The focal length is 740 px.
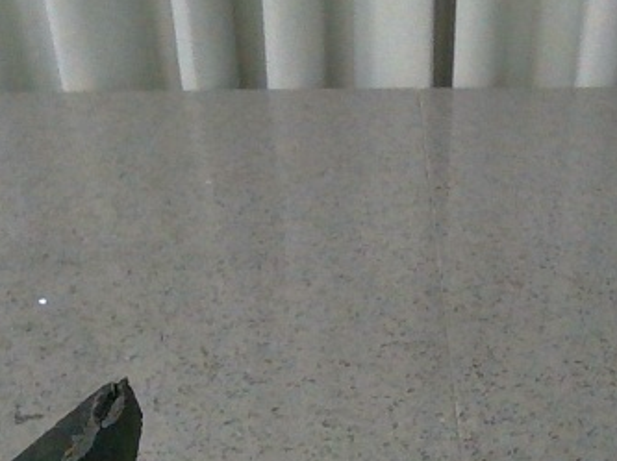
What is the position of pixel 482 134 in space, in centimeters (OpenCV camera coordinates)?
(14.1, -7.8, 58.8)

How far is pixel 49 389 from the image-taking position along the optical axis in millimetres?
348

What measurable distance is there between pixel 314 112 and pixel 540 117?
0.194 m

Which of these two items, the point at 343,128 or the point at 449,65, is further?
the point at 449,65

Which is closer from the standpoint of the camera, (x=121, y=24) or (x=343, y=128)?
(x=343, y=128)

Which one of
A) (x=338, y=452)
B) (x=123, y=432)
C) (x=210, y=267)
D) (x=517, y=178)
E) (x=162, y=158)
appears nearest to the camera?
(x=123, y=432)

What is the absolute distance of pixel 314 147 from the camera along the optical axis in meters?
0.576

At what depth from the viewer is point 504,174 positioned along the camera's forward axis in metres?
0.522

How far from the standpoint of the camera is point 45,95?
705mm

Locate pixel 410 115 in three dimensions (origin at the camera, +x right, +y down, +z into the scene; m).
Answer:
(0.088, -0.098, 0.629)

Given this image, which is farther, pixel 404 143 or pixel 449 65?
pixel 449 65

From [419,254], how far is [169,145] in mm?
248

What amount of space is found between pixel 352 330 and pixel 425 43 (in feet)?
1.275

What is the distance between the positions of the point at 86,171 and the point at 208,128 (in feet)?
0.364

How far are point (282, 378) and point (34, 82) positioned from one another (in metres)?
0.536

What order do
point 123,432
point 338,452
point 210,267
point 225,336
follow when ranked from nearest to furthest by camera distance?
point 123,432 < point 338,452 < point 225,336 < point 210,267

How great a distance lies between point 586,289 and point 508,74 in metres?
0.364

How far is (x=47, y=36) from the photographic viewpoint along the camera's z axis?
720mm

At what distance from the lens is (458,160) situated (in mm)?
547

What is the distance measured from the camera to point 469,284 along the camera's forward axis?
405 millimetres

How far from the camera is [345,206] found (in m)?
0.492

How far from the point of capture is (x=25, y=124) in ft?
2.104

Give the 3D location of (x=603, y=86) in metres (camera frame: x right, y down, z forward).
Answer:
(0.280, -0.138, 0.684)
